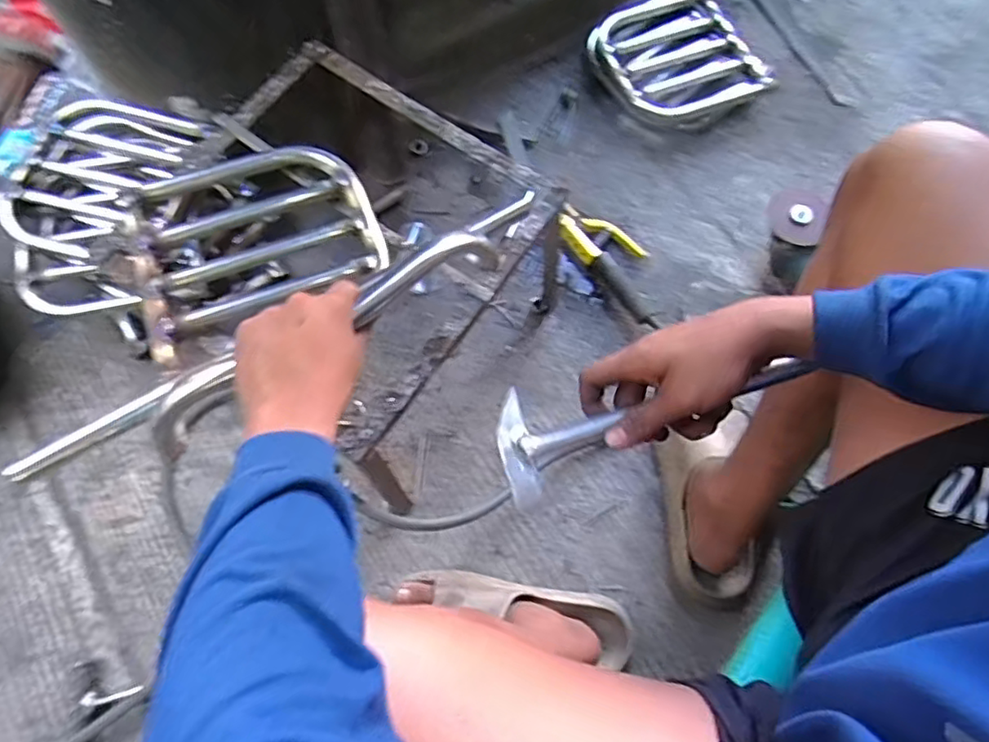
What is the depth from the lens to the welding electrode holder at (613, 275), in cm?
99.6
